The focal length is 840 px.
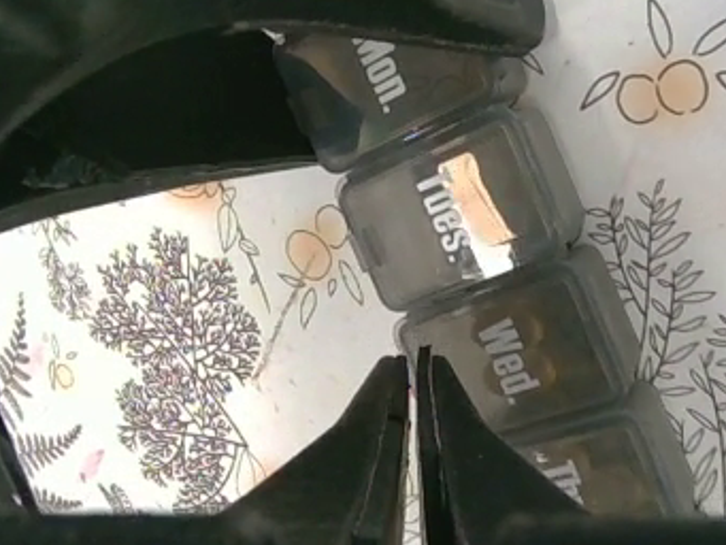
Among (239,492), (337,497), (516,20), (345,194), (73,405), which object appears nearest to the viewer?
(337,497)

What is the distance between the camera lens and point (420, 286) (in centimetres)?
15.3

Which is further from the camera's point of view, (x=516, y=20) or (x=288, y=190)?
(x=288, y=190)

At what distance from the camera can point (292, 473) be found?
0.092 meters

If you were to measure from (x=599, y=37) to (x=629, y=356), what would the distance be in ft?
0.192

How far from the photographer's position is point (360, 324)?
0.195 m

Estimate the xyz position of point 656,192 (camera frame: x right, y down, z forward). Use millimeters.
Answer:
(55, -15, 152)

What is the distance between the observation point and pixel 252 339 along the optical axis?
0.701 feet

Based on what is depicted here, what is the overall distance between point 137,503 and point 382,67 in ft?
0.540

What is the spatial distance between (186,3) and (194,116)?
0.235 ft

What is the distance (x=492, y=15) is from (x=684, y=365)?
78mm

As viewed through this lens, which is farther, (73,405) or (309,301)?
(73,405)

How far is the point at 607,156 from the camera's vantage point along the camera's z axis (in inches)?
6.11

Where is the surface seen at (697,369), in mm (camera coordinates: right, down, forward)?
(64, 19, 157)

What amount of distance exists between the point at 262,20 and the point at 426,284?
0.073 metres

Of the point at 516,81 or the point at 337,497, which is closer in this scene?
the point at 337,497

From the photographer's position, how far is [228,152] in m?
0.144

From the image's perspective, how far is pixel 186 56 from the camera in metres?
0.144

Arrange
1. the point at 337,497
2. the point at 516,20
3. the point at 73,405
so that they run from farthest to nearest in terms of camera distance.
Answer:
the point at 73,405 > the point at 516,20 > the point at 337,497

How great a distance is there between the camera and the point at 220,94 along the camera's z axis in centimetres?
14.7

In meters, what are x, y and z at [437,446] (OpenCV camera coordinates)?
(0.009, 0.021, 0.100)

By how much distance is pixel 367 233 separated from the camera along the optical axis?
0.513 ft
